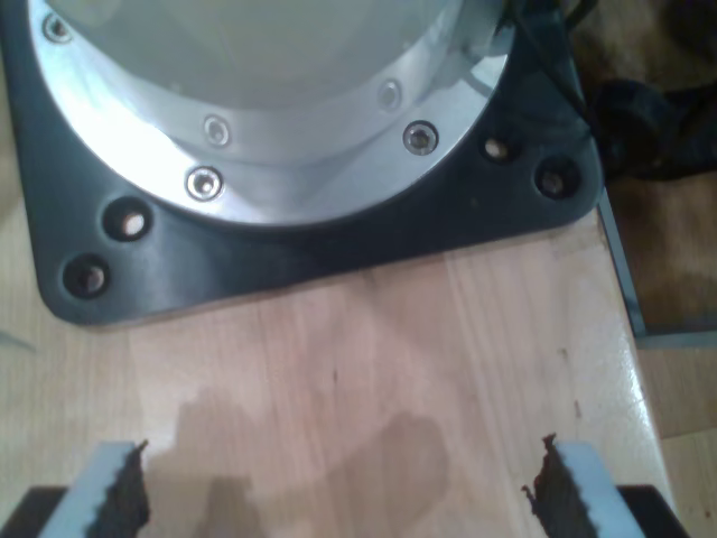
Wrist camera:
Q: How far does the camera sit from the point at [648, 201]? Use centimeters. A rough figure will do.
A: About 94cm.
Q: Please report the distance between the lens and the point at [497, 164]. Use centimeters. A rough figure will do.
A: About 18cm.
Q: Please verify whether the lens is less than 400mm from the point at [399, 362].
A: Yes.
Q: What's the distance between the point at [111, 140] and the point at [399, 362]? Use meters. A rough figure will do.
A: About 0.09m.
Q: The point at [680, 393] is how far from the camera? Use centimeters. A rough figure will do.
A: About 94cm.
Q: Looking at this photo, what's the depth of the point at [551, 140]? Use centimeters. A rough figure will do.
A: About 18cm.
